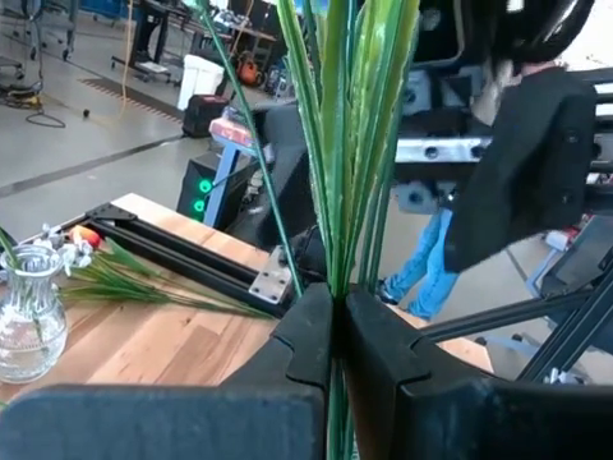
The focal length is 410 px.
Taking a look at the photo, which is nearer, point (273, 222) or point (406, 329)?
point (406, 329)

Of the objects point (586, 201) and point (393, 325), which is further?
point (586, 201)

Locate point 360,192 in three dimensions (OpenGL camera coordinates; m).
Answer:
(0.013, 0.009, -0.104)

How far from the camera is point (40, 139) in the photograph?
9.824ft

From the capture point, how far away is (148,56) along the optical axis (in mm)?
5564

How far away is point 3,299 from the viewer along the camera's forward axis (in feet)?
1.241

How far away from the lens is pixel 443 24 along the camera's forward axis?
0.602ft

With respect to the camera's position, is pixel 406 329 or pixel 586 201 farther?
pixel 586 201

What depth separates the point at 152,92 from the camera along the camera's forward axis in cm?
505.8

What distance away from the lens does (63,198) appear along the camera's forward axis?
2.405 metres

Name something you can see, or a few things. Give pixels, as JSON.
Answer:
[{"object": "clear vase", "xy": [22, 318]}, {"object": "stems", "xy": [333, 276]}]

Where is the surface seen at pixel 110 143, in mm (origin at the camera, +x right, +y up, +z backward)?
(-1634, 717, -3403)

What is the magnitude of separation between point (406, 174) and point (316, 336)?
15.2cm

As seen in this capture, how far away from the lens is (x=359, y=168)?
0.104 meters

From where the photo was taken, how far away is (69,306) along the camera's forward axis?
0.520 meters

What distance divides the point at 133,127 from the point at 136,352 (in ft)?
12.882

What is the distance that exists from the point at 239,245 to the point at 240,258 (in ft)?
0.154

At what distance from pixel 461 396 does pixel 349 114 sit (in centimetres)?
7.4
